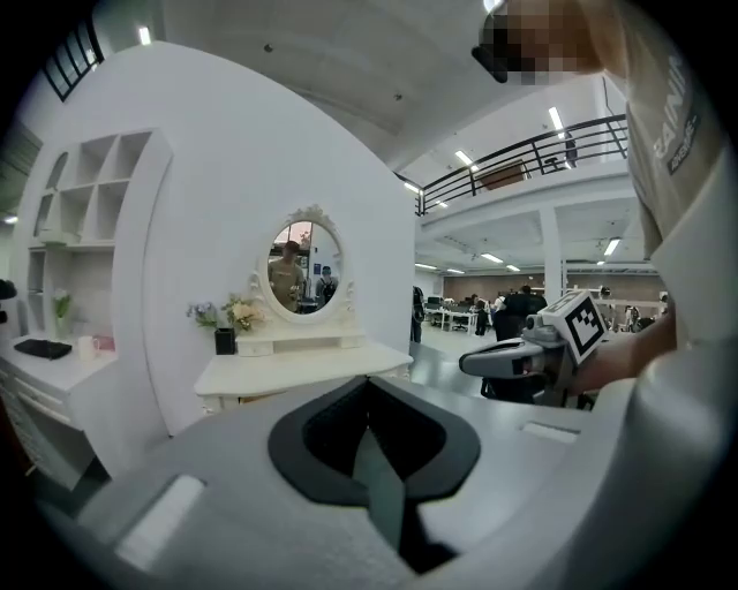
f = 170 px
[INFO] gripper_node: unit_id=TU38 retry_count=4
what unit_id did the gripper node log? The logged unit_id is TU38.
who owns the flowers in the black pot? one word Unknown
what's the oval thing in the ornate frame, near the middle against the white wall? a mirror
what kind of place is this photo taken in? It's a large indoor workspace with white partition walls, an upper railing and desks in the background.
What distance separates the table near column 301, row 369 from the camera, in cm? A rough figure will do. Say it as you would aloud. Seventy-two centimetres.
